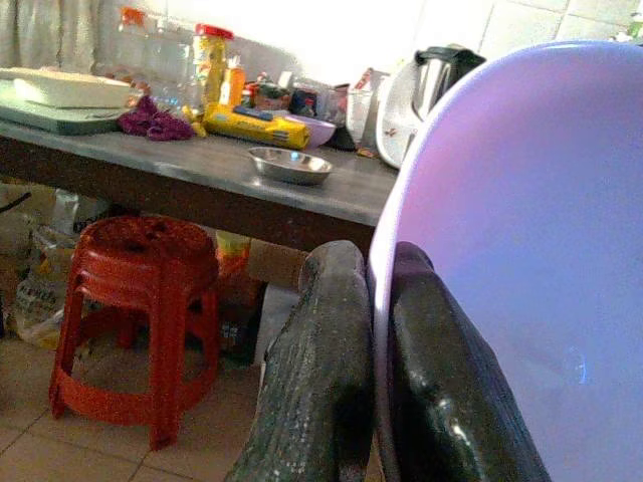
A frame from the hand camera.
Estimate depth: the spot at pixel x=545, y=173. Use centimeters. Format: JSON
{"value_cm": 12.3}
Could you check if the spot at pixel x=350, y=339 is closer to the camera than 10 centimeters? Format: JSON
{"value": true}
Say the depth of the spot at pixel x=382, y=342. Use centimeters. Format: JSON
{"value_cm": 6.9}
What's the spatial distance between the spot at pixel x=227, y=89 and the spot at pixel x=205, y=35? Use centimeters. Format: JSON
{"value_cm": 20.5}
i need the depth for the spot at pixel x=227, y=89
Use centimeters. Format: JSON
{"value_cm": 100.9}
